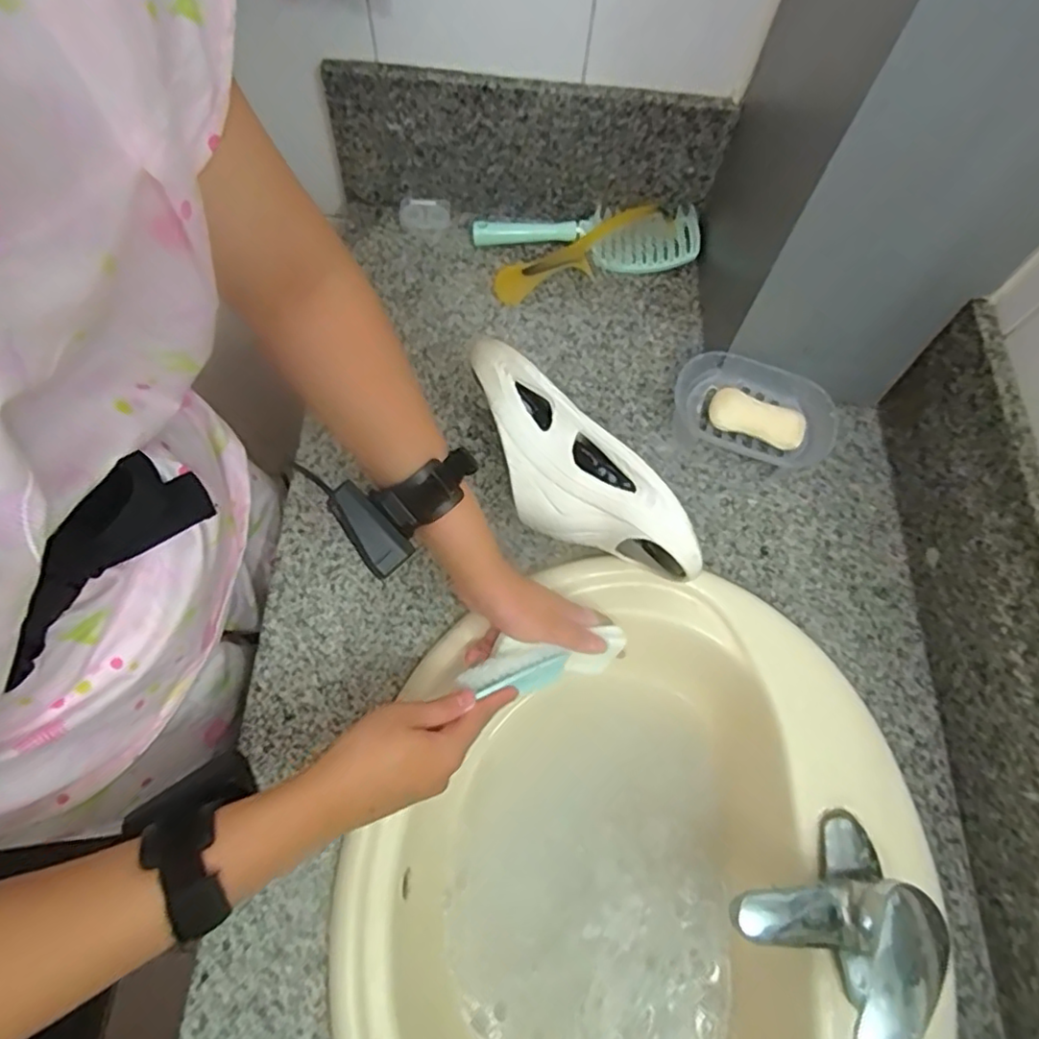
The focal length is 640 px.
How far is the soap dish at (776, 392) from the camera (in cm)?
63.6
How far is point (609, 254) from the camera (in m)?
0.701
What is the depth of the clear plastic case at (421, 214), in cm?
73.3
